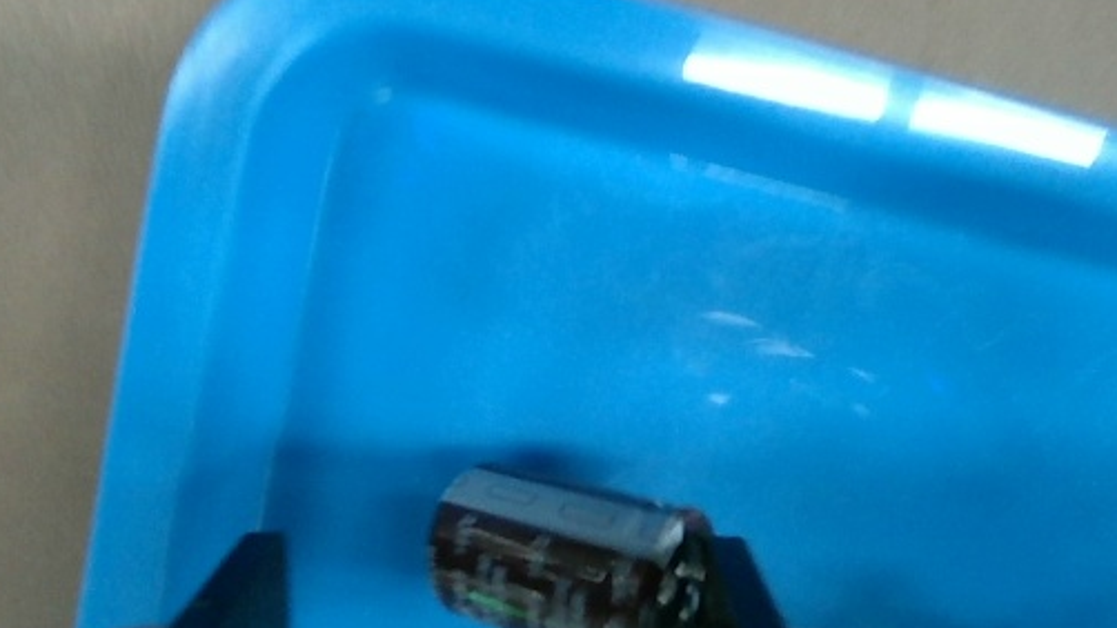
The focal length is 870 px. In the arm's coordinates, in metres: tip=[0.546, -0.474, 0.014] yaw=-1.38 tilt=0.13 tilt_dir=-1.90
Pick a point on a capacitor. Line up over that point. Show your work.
Capacitor: pixel (568, 577)
Where the gripper would land: (493, 596)
Offset right in the image ≈ 0.011 m
Offset up in the image ≈ 0.016 m
Image right, in the arm's axes = (cos(yaw), sin(yaw)) = (cos(-1.38), sin(-1.38)) = (0.190, -0.982)
Image up, in the arm's axes = (-sin(yaw), cos(yaw)) = (0.982, 0.190)
Move = offset right · image right + offset up · image up = 0.011 · (0.190, -0.982) + 0.016 · (0.982, 0.190) = (0.018, -0.008) m
Goal = tip + move = (0.546, -0.474) + (0.018, -0.008) = (0.564, -0.482) m
Length of the move = √(0.018² + (-0.008)²) = 0.01970 m
Lined up before the move (within 0.02 m)? 0.01970 < 0.02, so yes
